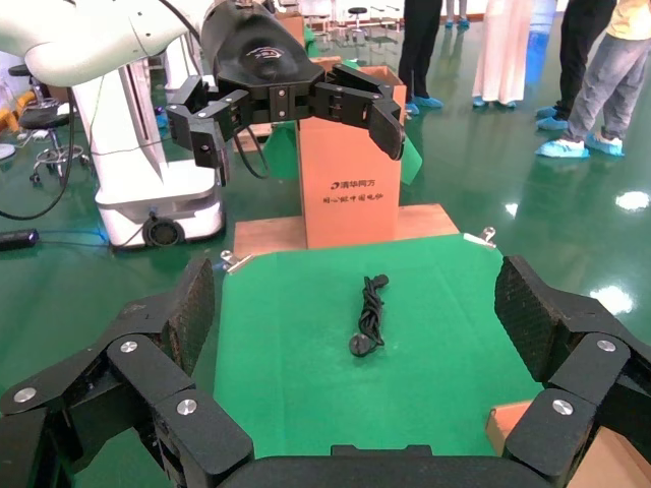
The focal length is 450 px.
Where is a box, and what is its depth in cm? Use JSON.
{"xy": [349, 173], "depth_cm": 159.7}
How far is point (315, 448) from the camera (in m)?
0.596
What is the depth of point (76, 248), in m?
2.050
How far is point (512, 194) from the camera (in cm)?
230.3
